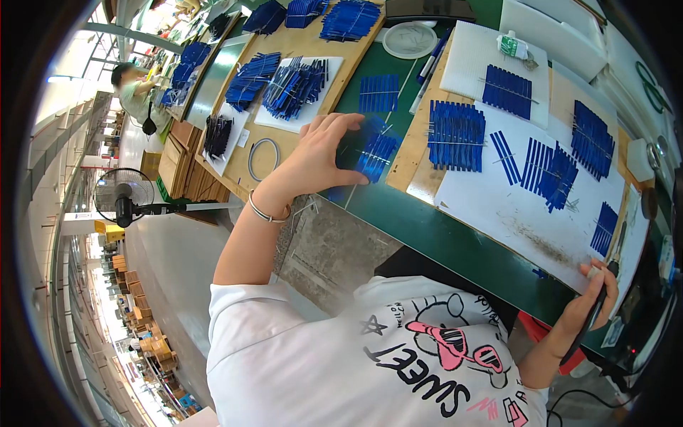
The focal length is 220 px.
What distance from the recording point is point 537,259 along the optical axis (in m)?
0.21

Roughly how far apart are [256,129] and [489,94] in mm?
433

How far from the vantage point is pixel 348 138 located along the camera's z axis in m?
0.33

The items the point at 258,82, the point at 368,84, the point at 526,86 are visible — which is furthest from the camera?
the point at 258,82

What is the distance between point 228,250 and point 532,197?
0.41 m

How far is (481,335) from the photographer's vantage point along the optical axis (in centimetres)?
24.7

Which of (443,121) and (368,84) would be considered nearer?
(443,121)

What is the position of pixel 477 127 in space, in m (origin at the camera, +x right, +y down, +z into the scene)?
(0.152, -0.111, 0.227)

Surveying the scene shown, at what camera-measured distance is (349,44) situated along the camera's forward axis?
0.31 metres

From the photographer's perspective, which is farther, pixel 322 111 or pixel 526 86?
pixel 322 111

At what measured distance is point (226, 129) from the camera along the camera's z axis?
41.6 centimetres

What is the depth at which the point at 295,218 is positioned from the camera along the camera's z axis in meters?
1.31

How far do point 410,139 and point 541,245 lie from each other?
225 millimetres

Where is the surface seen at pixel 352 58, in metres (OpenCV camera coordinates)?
(-0.005, -0.272, 0.307)

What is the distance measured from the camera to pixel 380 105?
306 millimetres

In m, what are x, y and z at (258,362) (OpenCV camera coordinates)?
(-0.092, 0.138, 0.158)

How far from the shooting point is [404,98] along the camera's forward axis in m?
0.29

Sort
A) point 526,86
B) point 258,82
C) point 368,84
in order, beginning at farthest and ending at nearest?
point 258,82, point 368,84, point 526,86

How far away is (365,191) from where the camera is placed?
0.32m

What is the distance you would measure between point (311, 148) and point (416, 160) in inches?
5.22

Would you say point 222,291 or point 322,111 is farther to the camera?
point 322,111

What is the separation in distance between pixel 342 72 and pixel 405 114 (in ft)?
0.44

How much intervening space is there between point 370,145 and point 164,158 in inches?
69.87
